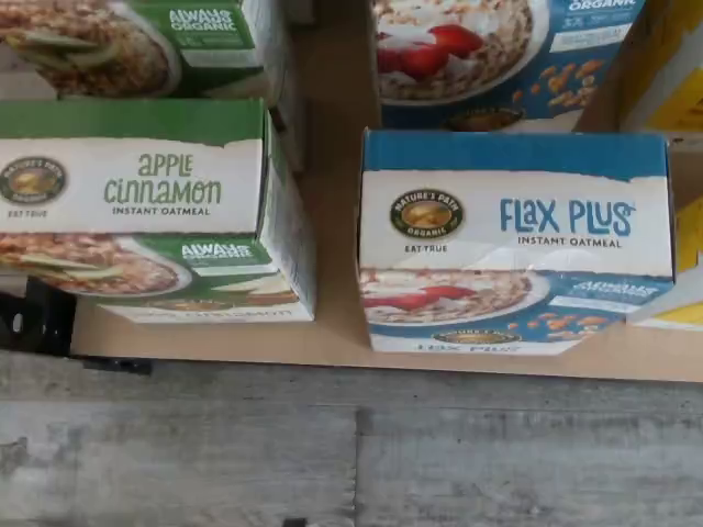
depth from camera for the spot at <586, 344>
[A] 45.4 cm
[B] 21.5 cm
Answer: A
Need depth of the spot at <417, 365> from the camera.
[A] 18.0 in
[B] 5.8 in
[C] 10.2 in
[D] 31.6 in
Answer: A
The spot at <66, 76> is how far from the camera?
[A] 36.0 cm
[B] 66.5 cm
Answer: A
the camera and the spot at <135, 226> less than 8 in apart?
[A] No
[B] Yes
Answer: A
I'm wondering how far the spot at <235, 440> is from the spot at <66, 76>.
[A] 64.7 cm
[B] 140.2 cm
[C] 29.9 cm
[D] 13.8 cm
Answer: C
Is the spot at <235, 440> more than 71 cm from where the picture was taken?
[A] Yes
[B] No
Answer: B
